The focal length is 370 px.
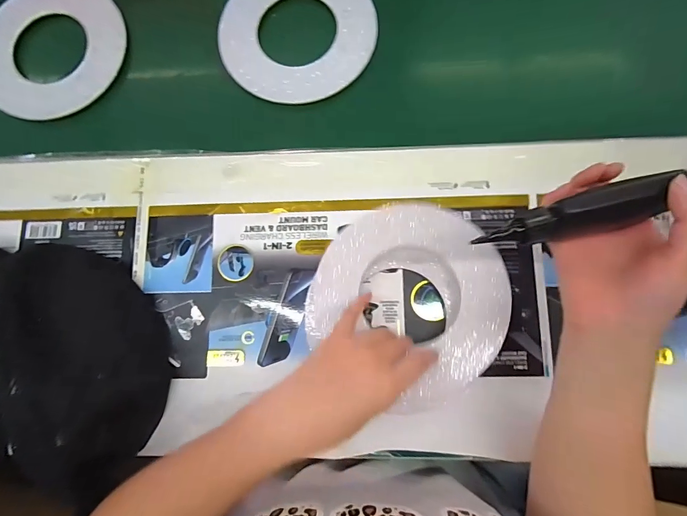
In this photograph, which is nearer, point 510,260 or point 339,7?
point 510,260

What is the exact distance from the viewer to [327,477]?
1.217 feet

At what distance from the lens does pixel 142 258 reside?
1.430 ft

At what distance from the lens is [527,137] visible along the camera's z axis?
1014mm

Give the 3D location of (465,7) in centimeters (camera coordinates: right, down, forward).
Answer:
(30.5, -63.0, 93.7)

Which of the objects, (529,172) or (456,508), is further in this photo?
(529,172)

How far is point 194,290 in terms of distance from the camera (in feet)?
1.403

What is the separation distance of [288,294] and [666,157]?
43.0 centimetres

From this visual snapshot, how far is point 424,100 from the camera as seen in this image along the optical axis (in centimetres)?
106.9

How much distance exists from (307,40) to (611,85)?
775mm

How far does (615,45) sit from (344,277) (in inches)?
34.70

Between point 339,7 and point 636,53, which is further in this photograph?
point 636,53

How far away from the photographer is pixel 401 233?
0.402 m

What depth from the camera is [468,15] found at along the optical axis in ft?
3.090

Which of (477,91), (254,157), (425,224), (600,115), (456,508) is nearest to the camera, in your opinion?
(456,508)

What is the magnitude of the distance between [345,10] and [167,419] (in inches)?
20.64

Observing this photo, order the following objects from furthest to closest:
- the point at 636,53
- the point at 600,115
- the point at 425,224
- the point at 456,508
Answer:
1. the point at 600,115
2. the point at 636,53
3. the point at 425,224
4. the point at 456,508

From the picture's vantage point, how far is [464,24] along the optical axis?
0.957 metres

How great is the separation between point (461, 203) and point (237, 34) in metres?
0.347

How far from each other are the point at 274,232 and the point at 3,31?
0.423 m

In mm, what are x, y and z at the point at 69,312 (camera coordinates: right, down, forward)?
(-272, 54, 370)

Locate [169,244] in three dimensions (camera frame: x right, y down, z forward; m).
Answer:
(-0.202, -0.015, 0.434)

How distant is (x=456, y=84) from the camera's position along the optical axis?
1033mm
